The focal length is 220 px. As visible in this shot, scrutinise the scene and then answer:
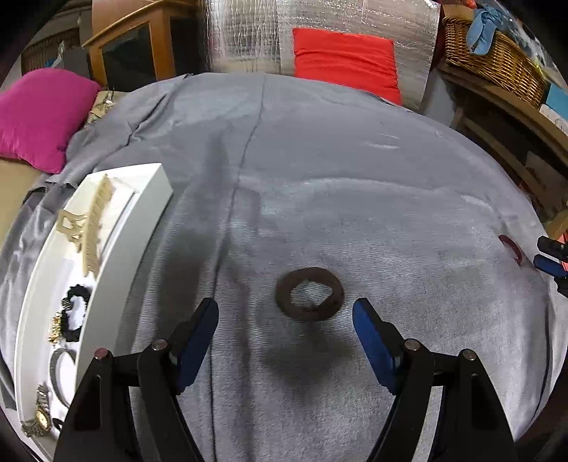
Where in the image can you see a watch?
[41,419]

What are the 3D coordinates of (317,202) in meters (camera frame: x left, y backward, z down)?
(-0.036, -0.222, -0.043)

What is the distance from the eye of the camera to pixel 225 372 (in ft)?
0.39

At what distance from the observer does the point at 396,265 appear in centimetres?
17.1

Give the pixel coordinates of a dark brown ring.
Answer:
(310,299)

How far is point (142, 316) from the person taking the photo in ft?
0.39

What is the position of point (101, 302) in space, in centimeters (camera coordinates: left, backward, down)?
(13.2, -11.3, 4.3)

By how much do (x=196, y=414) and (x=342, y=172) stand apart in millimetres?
281

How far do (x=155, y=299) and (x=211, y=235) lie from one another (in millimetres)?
78

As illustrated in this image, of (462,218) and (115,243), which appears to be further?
(462,218)

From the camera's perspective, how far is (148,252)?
0.566 ft

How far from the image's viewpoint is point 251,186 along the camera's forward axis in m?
0.24

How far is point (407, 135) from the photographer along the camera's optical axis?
0.35m

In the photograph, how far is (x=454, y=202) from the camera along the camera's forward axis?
0.21m

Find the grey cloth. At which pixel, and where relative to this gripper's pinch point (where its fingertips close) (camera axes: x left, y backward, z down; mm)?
[355, 178], offset (-88, -116, -115)

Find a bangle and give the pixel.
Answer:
(62,370)

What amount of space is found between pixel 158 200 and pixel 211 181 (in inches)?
2.54

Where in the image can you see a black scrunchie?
(75, 316)

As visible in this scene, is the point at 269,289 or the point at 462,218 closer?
the point at 269,289

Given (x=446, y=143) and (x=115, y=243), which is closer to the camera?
(x=115, y=243)

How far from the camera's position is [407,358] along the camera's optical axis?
2.53 inches

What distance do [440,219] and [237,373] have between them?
252 millimetres

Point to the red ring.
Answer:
[513, 246]
